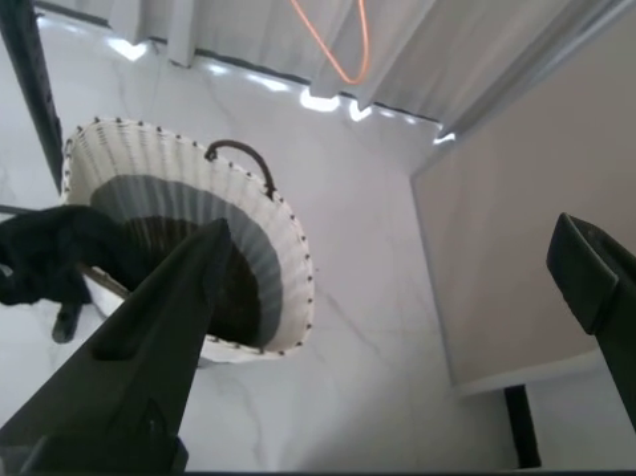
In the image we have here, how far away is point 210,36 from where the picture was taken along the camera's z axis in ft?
4.682

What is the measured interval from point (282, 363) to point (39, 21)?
122.3 cm

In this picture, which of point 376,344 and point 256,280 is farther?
point 376,344

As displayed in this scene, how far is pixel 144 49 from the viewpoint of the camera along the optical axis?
1433mm

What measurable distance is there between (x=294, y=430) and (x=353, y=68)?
3.949 ft

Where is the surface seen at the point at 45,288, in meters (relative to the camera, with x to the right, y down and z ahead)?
(-0.391, 0.073, 0.655)

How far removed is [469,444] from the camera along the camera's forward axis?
126.4 centimetres

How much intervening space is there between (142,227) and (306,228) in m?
0.500

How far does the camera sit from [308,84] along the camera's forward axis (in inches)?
63.82

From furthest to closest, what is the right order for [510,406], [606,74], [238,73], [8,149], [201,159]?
[238,73], [510,406], [8,149], [606,74], [201,159]

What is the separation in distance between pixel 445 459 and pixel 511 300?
50.7cm

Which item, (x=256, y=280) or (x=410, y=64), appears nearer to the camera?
(x=256, y=280)

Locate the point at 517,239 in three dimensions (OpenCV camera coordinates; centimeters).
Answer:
(56.6, 0.4, 117.8)

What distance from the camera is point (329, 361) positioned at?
3.995 feet

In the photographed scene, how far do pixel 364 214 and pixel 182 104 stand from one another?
686mm

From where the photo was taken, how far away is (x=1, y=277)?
642 millimetres

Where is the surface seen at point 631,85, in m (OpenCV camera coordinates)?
(0.748, -0.366, 0.956)

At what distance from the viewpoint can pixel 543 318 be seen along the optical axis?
1073 millimetres

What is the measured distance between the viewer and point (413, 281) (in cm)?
144.3

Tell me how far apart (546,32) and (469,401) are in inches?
49.93

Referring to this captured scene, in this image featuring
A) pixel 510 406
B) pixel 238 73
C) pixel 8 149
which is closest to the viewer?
pixel 8 149

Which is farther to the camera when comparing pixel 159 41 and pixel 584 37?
pixel 159 41

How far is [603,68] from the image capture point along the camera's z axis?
1.027m
